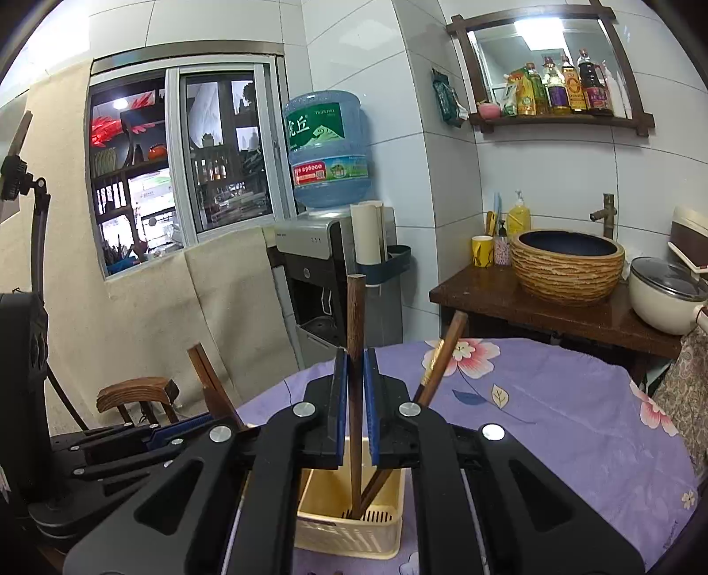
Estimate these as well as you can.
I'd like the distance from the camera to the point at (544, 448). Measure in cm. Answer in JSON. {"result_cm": 24.3}
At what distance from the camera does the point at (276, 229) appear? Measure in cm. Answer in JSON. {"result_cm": 92.2}
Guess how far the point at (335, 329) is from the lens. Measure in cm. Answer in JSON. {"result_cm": 97.3}
